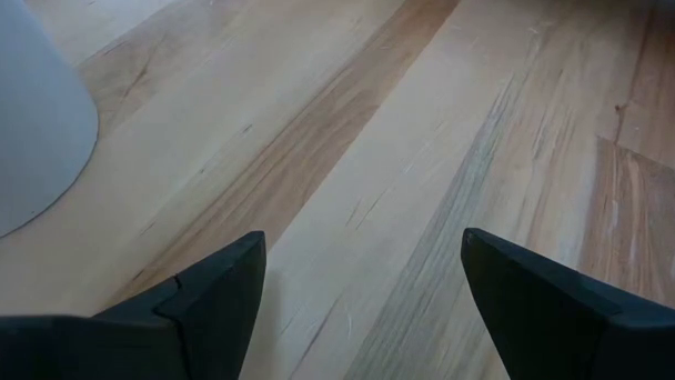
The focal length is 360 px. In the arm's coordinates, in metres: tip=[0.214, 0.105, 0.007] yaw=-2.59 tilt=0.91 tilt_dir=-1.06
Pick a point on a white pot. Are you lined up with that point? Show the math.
White pot: pixel (34, 117)
Going straight down, the gripper lands at: (357, 264)
Error right in the image ≈ -0.105 m
Error up in the image ≈ 0.035 m
Image right, in the arm's axes = (cos(yaw), sin(yaw)) = (cos(-2.59), sin(-2.59)) = (-0.852, -0.524)
Image up, in the arm's axes = (-sin(yaw), cos(yaw)) = (0.524, -0.852)
Move = error right × image right + error up × image up = -0.105 × (-0.852, -0.524) + 0.035 × (0.524, -0.852) = (0.108, 0.025) m
Target = tip + move = (0.214, 0.105) + (0.108, 0.025) = (0.322, 0.130) m
Length of the move = √(0.108² + 0.025²) = 0.111 m
Lined up (within 0.02 m)? 0.111 ≥ 0.02, so no
